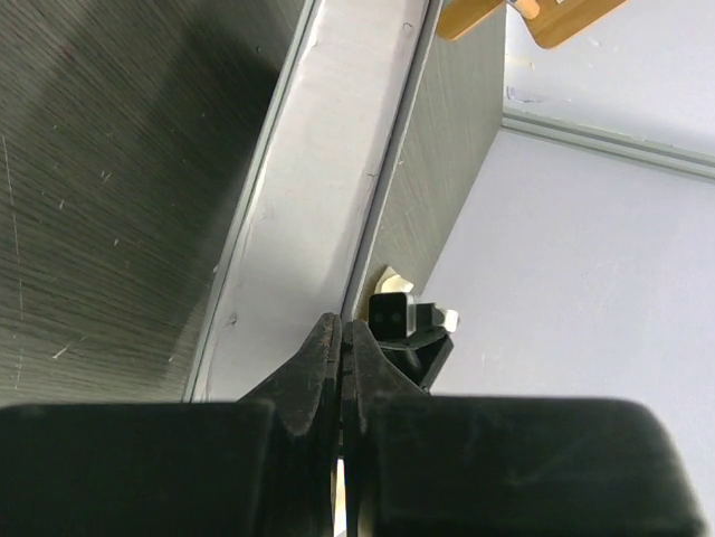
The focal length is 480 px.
Give the 3D distance separating the surface at column 96, row 316 and the surface at column 403, row 269. Give it in millimetres. Reply in plain English.
Straight-line distance, the surface at column 96, row 316 to the surface at column 403, row 269: 472 mm.

How far is it from the surface at column 56, row 258 over to the surface at column 523, row 322? Give it in millimetres. Use a full sentence.
The direct distance between the surface at column 56, row 258 and the surface at column 523, row 322 works out to 698 mm.

Depth check: which is nearer the camera, the surface at column 56, row 258 or the surface at column 327, row 388? Use a full sentence.
Depth-wise, of the surface at column 56, row 258 and the surface at column 327, row 388, the nearer is the surface at column 327, row 388.

What's the as-the-crow-flies distance from the surface at column 658, row 116 to the surface at column 327, row 388? Give it in millimetres. Use a full sentence.
The actual distance between the surface at column 658, row 116 and the surface at column 327, row 388 is close to 845 mm.

How far does the camera sit from the surface at column 403, row 269? Give it in millimetres. Use a full sentence.
The surface at column 403, row 269 appears at a camera distance of 663 mm.

